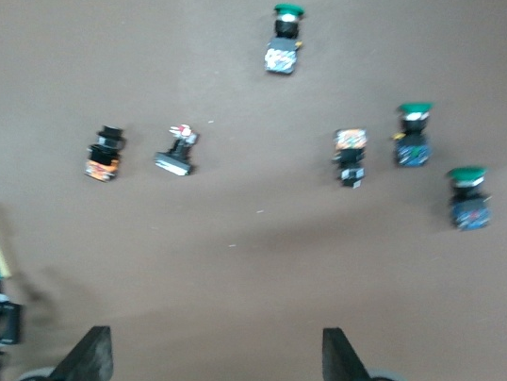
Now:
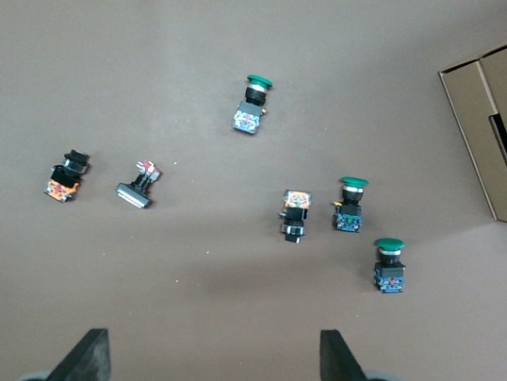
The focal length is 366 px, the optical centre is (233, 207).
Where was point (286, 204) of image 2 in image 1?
[337, 146]
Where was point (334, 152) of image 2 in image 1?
[386, 77]
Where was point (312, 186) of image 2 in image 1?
[366, 120]
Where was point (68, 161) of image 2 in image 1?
[102, 139]
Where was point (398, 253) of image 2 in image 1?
[476, 183]
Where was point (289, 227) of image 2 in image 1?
[345, 171]
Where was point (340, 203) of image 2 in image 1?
[401, 134]
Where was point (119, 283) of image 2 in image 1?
[174, 255]
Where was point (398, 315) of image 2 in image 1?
[484, 252]
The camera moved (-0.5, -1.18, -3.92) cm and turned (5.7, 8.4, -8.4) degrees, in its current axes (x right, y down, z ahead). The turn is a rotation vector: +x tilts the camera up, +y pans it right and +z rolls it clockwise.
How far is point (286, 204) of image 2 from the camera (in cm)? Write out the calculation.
Same point in image 1: (337, 146)
Lens distortion: small
Corrected for the turn = (337, 146) rotated by (-5.7, -8.4, 8.4) degrees = (285, 195)
Disparity in y = 195 - 204 = -9 px, too small to triangulate
Estimated depth ≈ 53.3 cm
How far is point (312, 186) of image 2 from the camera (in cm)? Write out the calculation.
Same point in image 1: (366, 120)
Lens distortion: small
Corrected for the turn = (366, 120) rotated by (-5.7, -8.4, 8.4) degrees = (314, 176)
Disparity in y = 176 - 186 = -10 px
Pixels from centre = 176 - 207 = -31 px
Depth = (focal length · move down - pixels from centre · move ahead) / disparity = (366 · (-1.18) - (-31) · (-3.92)) / (-10) = (-431.88 - 121.52) / (-10) = -553.4 / (-10) = 55.3 cm
